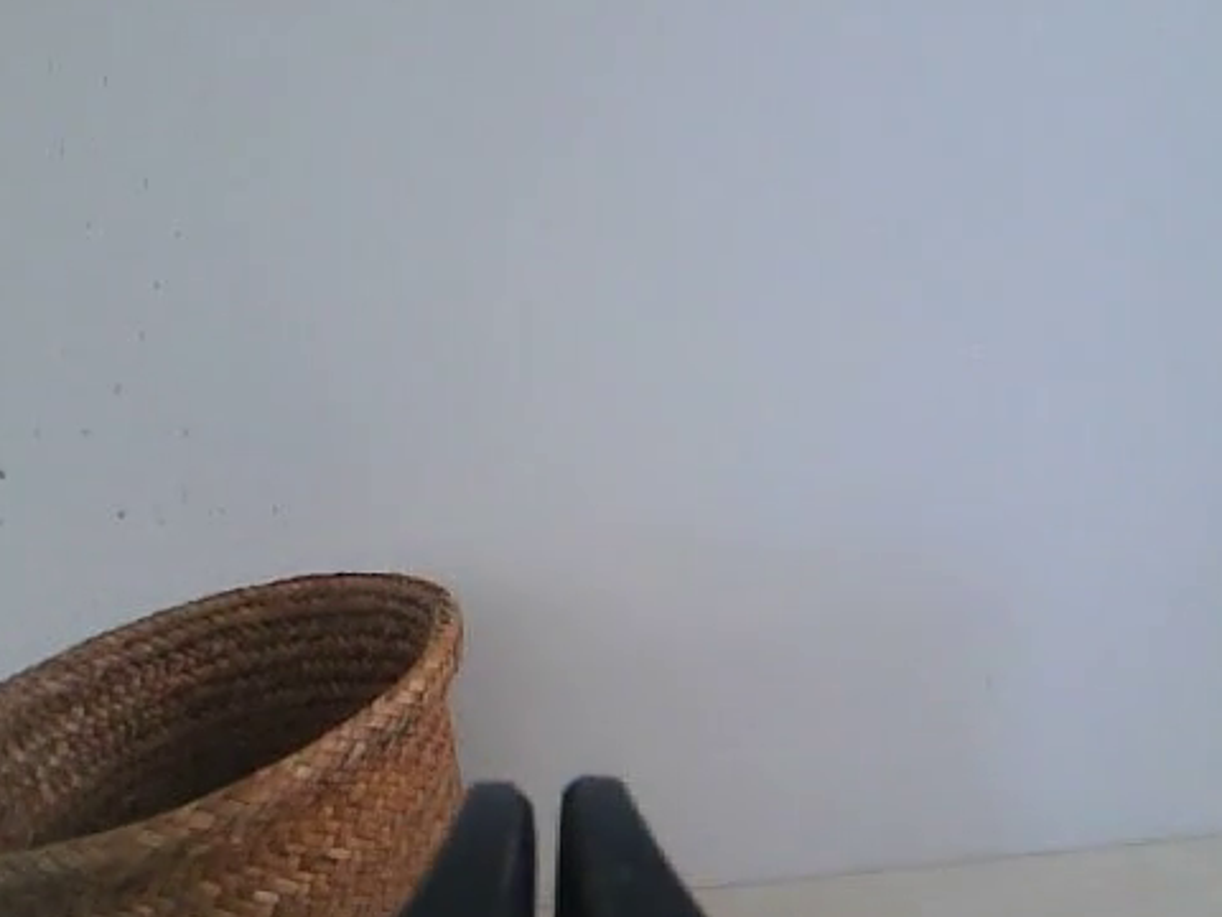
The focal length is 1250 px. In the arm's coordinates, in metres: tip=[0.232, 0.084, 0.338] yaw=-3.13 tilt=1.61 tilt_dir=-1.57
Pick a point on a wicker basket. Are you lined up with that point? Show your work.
Wicker basket: pixel (176, 816)
Where the gripper would land if it went straight down: below the image
Gap right in the image ~ -0.168 m
Gap up in the image ~ 0.284 m
Image right, in the arm's axes = (cos(yaw), sin(yaw)) = (cos(-3.13), sin(-3.13)) = (-1.000, -0.012)
Image up, in the arm's axes = (-sin(yaw), cos(yaw)) = (0.012, -1.000)
Move = gap right * image right + gap up * image up = -0.168 * (-1.000, -0.012) + 0.284 * (0.012, -1.000) = (0.171, -0.282) m
Target = tip + move = (0.232, 0.084) + (0.171, -0.282) = (0.403, -0.198) m
Length of the move = sqrt(0.171**2 + (-0.282)**2) = 0.330 m
Lined up (within 0.02 m)? 0.330 >= 0.02, so no
